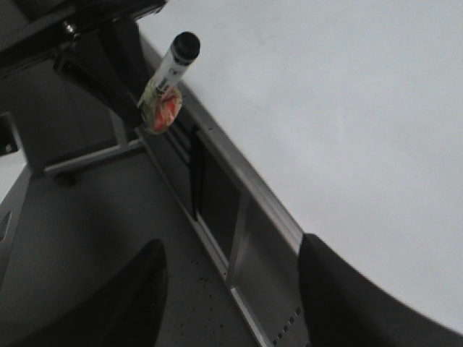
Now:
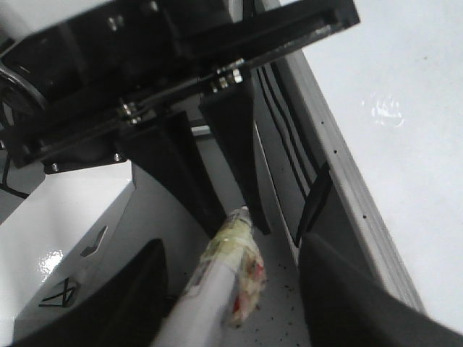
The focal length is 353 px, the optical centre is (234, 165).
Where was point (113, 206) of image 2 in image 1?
[11, 191]
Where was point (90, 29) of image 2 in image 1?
moved
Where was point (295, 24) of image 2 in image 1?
moved
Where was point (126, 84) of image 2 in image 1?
moved
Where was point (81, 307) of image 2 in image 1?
on the gripper
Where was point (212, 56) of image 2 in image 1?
moved
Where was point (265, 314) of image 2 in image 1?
[189, 308]
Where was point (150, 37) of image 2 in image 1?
moved
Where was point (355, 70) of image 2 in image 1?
hidden
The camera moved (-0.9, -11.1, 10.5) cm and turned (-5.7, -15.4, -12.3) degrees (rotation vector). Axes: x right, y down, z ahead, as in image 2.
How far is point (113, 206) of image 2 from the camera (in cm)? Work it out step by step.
Match in image 1: (11, 191)
Lens distortion: small
Corrected for the turn = (11, 191) rotated by (5.7, 15.4, 12.3) degrees = (129, 122)
Shift in y = 122 - 206 = -84 px
Pixels from centre = 122 - 165 = -43 px
Depth = (focal length * move down - pixels from centre * move ahead) / shift = (353 * (-11.1) - (-43) * 10.5) / (-84) = (-3918.3 - (-451.5)) / (-84) = -3466.8 / (-84) = 41.3 cm
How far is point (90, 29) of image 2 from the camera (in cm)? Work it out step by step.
Match in image 1: it moved, so can't triangulate
Estimated depth ≈ 13.6 cm
